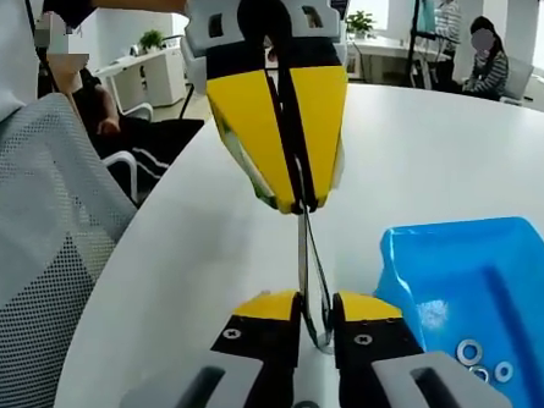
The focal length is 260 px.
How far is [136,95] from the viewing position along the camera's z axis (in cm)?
297.6

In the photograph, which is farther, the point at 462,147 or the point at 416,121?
the point at 416,121

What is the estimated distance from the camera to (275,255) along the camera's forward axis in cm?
19.8

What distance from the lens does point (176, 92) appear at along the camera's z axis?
300.9 centimetres

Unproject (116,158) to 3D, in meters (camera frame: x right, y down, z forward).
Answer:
(-0.463, -0.117, 0.651)

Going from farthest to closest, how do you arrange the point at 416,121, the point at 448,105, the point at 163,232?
the point at 448,105 > the point at 416,121 > the point at 163,232

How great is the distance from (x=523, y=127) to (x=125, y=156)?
41.52 inches

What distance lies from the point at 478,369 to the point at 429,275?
0.079 metres

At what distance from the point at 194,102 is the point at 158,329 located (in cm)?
331.0

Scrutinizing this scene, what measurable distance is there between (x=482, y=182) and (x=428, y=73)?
6.802ft

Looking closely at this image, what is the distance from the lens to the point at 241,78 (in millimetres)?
79

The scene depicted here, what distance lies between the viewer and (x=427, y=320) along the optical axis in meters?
0.133

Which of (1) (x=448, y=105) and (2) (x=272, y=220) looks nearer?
(2) (x=272, y=220)

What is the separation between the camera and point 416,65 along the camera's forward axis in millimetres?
1672

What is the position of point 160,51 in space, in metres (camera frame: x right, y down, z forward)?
(-1.523, -1.850, 2.665)

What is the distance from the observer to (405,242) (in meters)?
0.134

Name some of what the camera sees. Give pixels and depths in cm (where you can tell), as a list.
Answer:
- tweezers [308, 258]
- blue container [501, 258]: 13.4 cm

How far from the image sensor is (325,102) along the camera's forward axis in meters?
0.076
